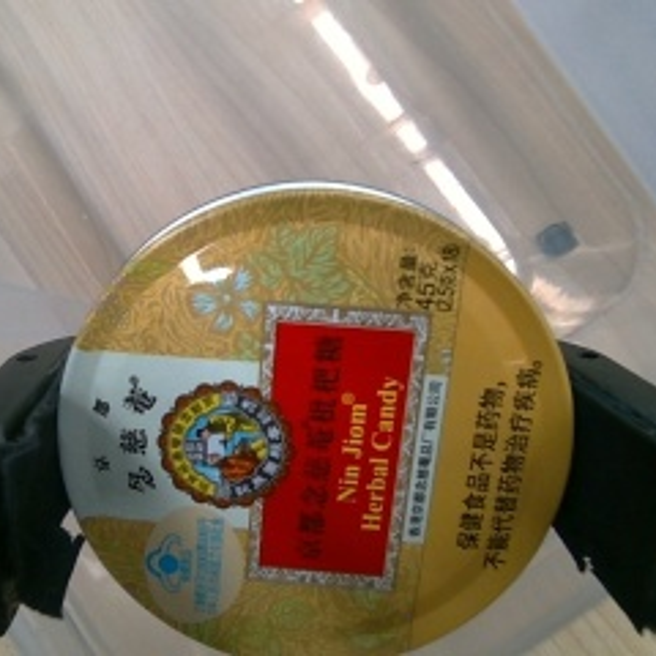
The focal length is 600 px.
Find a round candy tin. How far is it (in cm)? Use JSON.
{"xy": [315, 403], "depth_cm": 6.8}
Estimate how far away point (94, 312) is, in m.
0.07
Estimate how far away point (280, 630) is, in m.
0.07
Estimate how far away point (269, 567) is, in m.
0.07
